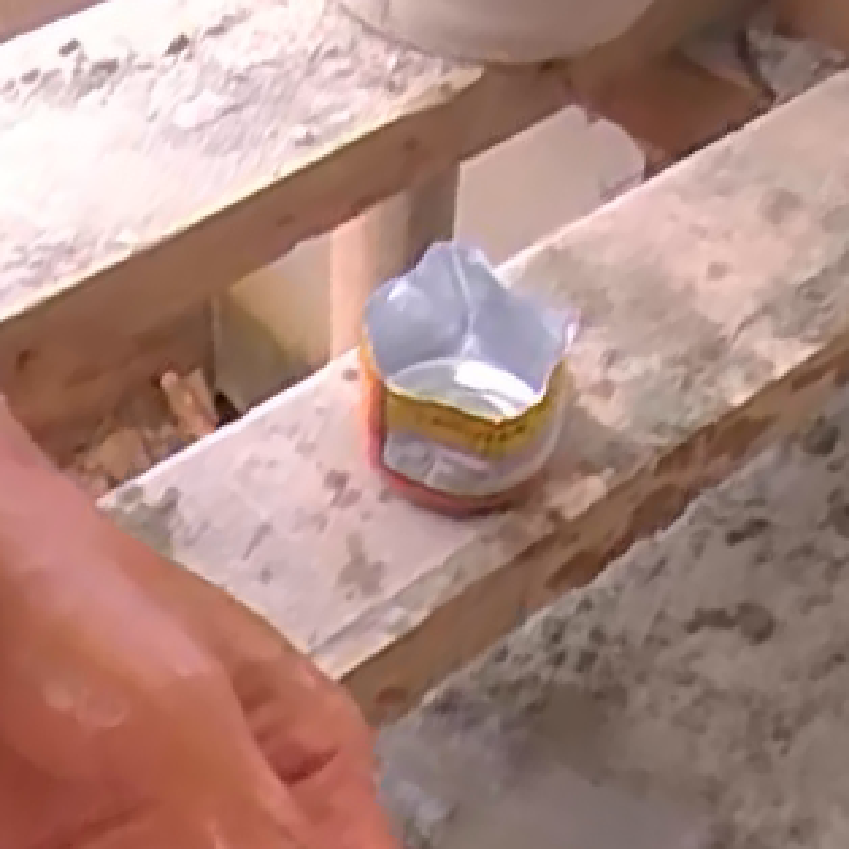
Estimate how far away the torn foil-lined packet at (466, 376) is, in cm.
52.3
